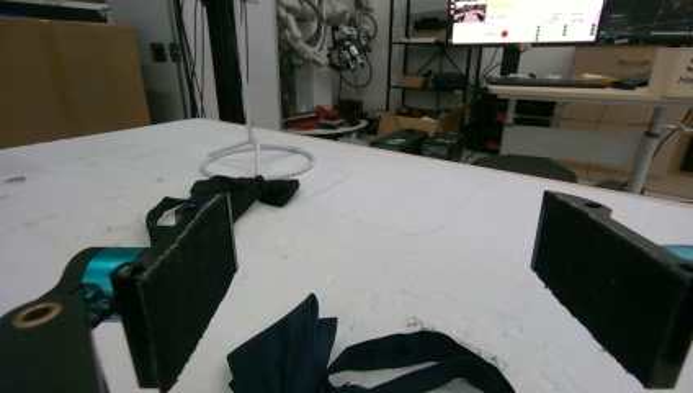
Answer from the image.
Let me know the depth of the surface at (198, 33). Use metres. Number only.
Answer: 1.418
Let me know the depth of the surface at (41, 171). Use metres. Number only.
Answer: 0.417
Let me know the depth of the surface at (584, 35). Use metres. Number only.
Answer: 1.440
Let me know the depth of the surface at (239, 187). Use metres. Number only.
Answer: 0.336
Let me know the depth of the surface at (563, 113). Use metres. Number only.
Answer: 1.945
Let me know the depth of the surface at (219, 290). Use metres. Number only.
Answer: 0.090
